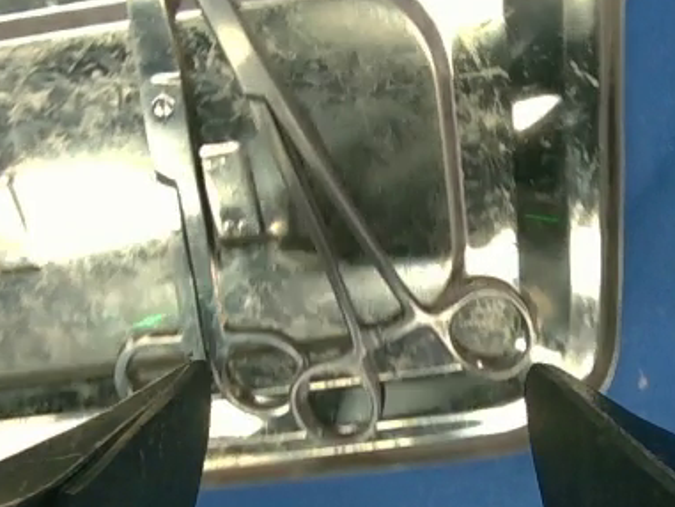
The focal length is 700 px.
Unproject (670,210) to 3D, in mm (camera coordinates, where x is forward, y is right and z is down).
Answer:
(174, 85, -11)

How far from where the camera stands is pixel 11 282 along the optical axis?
18.7cm

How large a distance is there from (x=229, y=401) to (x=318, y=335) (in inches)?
1.31

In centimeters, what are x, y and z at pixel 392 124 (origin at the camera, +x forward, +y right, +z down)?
(16.7, 1.3, -3.0)

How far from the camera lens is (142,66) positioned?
165mm

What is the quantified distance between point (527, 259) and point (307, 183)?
0.059m

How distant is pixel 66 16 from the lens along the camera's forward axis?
0.162 m

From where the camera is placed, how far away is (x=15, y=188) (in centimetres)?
17.7

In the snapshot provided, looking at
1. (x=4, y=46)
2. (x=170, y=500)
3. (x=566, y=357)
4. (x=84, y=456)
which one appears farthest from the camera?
(x=566, y=357)

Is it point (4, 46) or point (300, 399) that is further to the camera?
point (300, 399)

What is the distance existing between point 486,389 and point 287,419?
5.7 centimetres

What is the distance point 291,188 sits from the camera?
0.569ft

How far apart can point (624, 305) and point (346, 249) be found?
77 mm

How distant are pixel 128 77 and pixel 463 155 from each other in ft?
0.264

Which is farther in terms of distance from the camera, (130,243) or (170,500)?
(130,243)

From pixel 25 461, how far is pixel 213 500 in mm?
131

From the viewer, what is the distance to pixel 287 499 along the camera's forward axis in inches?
8.35

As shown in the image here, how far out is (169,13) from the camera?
0.160m

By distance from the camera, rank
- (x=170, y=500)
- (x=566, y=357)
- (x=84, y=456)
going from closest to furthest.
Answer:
(x=84, y=456), (x=170, y=500), (x=566, y=357)

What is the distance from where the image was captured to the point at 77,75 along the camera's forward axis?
0.546ft

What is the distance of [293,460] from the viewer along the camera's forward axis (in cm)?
20.2

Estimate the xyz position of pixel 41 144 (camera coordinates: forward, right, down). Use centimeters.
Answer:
(17.3, -7.1, -2.6)
